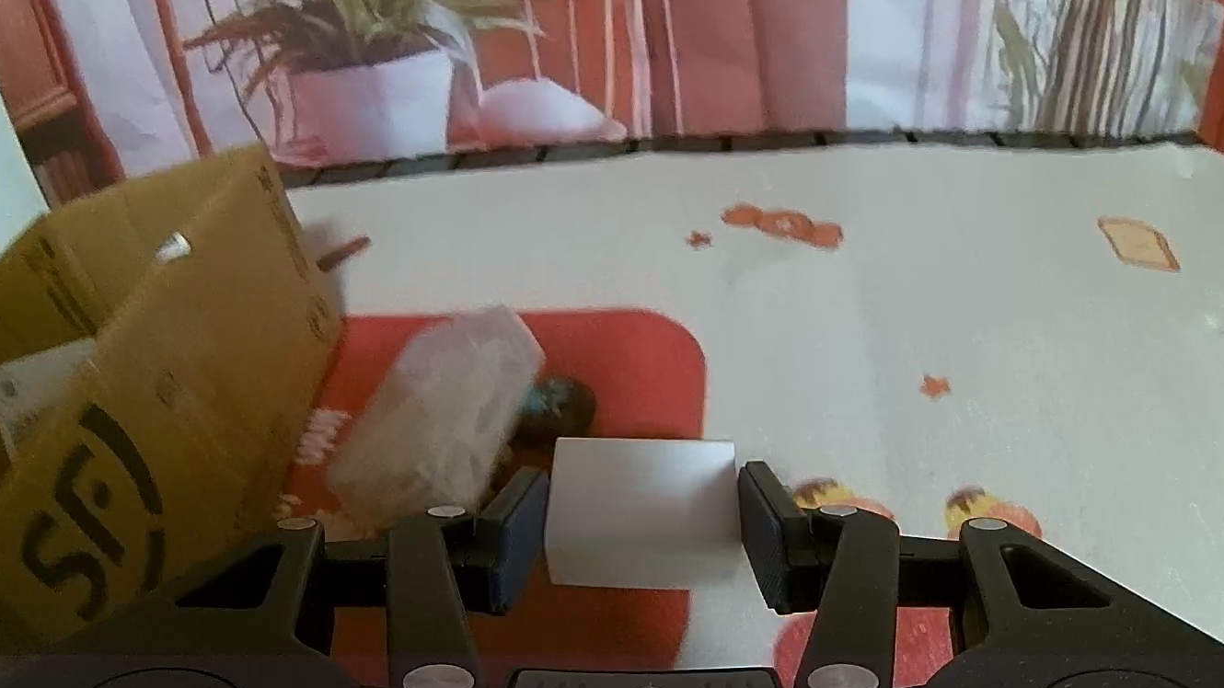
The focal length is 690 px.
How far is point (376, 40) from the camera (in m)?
0.430
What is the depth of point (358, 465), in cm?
20.6
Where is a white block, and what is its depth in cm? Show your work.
Pixel: (643, 514)
Edges: (646, 440), (646, 589)
Size in the image = 589 - 440 = 149 px
Actual size ≈ 3.2 cm
Distance = focal length × actual size / size in the image = 690 × 3.2 / 149 = 14.8 cm
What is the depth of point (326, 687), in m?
0.053
